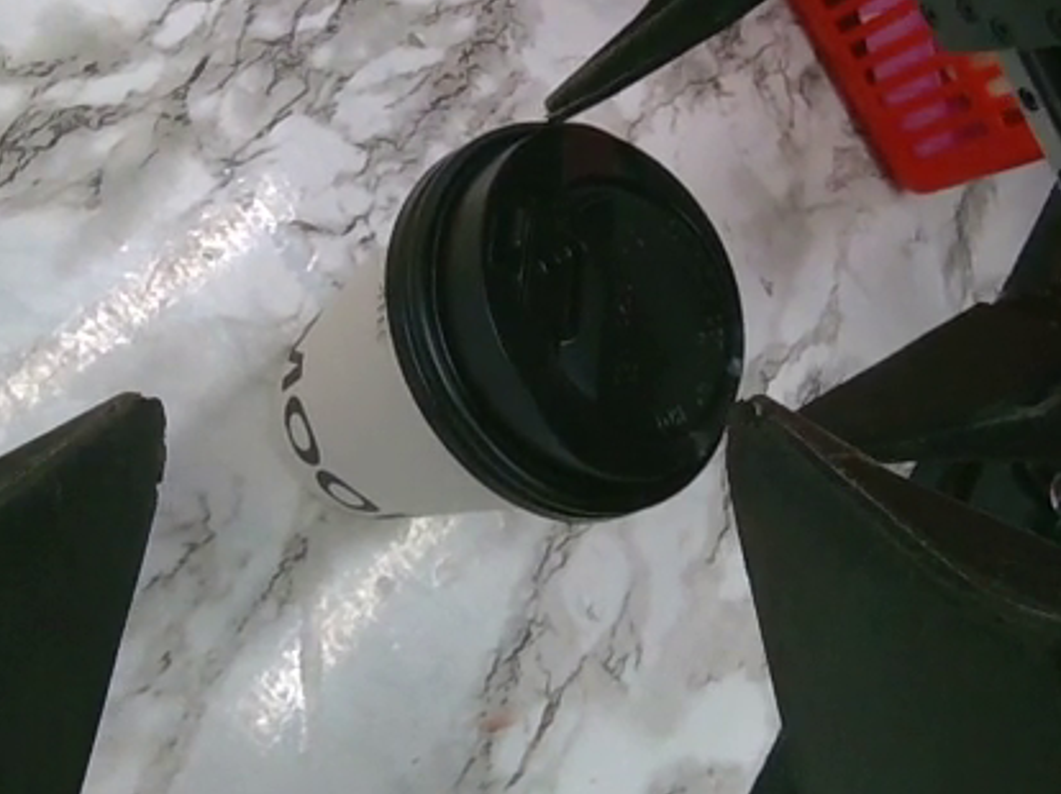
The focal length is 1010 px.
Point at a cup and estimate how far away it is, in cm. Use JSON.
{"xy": [536, 352], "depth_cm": 19.1}
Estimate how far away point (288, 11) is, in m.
0.339
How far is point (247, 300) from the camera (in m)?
0.298
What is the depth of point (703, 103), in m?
0.448
